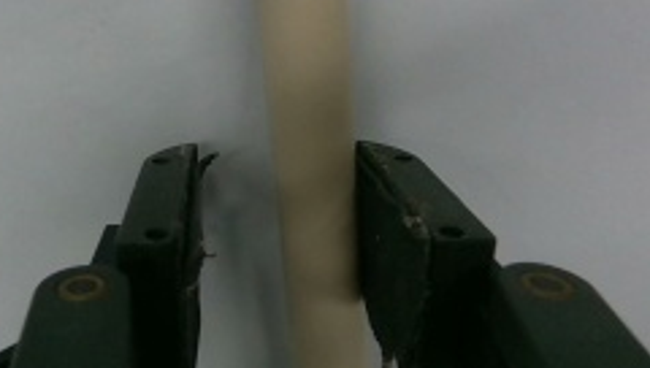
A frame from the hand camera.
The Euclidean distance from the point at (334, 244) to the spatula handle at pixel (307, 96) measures 2.3cm.
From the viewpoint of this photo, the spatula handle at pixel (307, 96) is 8.4cm away.
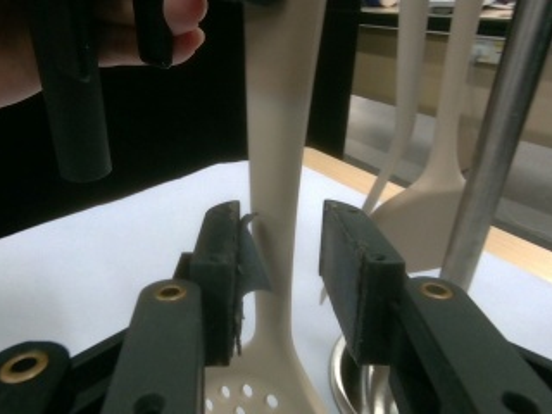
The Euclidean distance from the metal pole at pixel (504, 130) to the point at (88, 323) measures 36.7cm.
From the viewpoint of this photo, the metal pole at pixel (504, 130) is 18.8cm away.
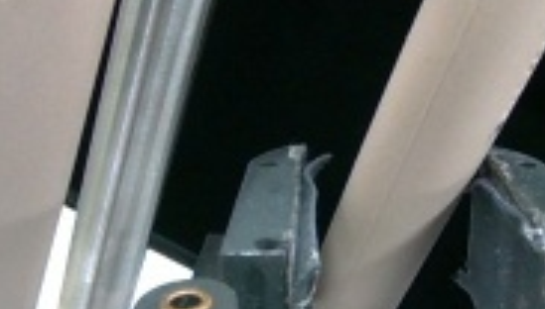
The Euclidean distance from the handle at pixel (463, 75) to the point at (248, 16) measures 111.1cm.
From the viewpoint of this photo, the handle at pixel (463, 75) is 8.4cm away.
